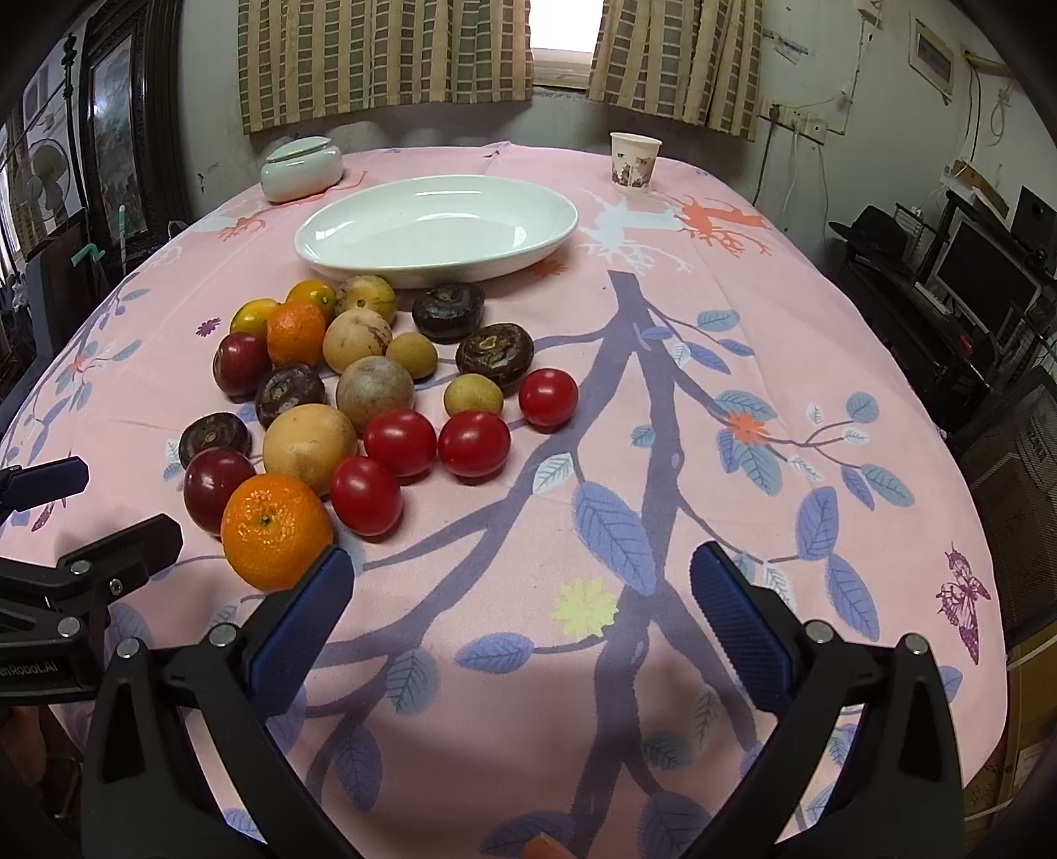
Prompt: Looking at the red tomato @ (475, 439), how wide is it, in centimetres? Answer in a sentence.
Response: The physical width of the red tomato @ (475, 439) comes out to 3.1 cm.

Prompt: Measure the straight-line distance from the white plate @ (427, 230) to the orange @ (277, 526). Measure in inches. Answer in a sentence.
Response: The white plate @ (427, 230) and the orange @ (277, 526) sit about 12.7 in from each other.

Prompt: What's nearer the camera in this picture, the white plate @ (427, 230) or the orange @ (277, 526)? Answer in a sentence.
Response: Of the orange @ (277, 526) and the white plate @ (427, 230), the one nearer the lens is the orange.

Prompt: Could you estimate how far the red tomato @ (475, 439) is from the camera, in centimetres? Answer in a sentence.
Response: The depth of the red tomato @ (475, 439) is 16.8 cm.

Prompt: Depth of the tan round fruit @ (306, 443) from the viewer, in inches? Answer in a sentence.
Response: From the lens, the tan round fruit @ (306, 443) is about 6.0 in away.

